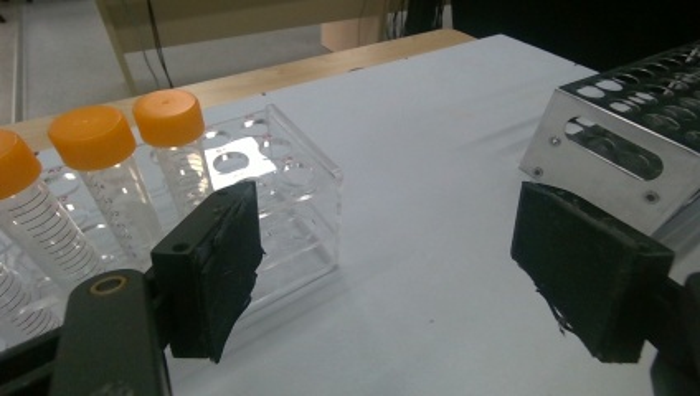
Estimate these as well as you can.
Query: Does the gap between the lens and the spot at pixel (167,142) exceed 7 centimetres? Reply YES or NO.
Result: YES
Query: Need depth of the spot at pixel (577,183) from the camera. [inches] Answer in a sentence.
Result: The distance between the lens and the spot at pixel (577,183) is 10.4 inches.
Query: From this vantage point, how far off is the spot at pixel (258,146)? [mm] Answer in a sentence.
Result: The distance between the lens and the spot at pixel (258,146) is 190 millimetres.
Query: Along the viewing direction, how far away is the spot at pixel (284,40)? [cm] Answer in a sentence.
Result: From the viewpoint of this photo, the spot at pixel (284,40) is 230.3 centimetres away.
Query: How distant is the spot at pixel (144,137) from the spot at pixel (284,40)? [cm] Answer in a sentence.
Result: As the crow flies, the spot at pixel (284,40) to the spot at pixel (144,137) is 242.6 centimetres.
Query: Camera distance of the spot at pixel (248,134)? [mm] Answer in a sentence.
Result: From the viewpoint of this photo, the spot at pixel (248,134) is 197 millimetres away.
